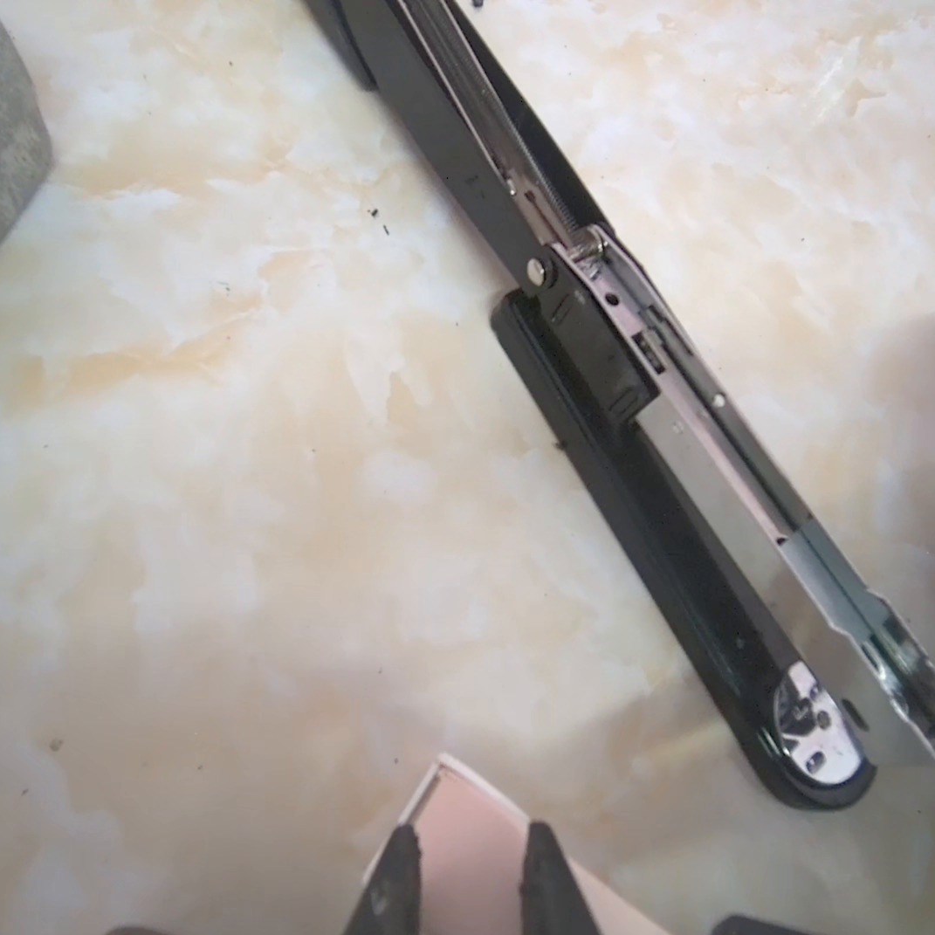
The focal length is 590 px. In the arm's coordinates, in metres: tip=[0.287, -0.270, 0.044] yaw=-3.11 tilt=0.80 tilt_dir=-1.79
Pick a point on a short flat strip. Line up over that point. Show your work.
Short flat strip: at (469, 802)
Spot straight below the gripper: (441, 844)
Gap right in the picture ≈ 0.005 m
Gap up in the picture ≈ 0.007 m
Picture right, in the arm's axes = (cos(yaw), sin(yaw)) = (cos(-3.11), sin(-3.11)) = (-1.000, -0.032)
Picture up, in the arm's axes = (-sin(yaw), cos(yaw)) = (0.032, -1.000)
Move = gap right * picture right + gap up * picture up = 0.005 * (-1.000, -0.032) + 0.007 * (0.032, -1.000) = (-0.005, -0.007) m
Goal = tip + move = (0.287, -0.270) + (-0.005, -0.007) = (0.282, -0.277) m
Distance to move = sqrt((-0.005)^2 + (-0.007)^2) = 0.009 m
Lined up already (within 0.02 m)? 0.009 < 0.02, so yes
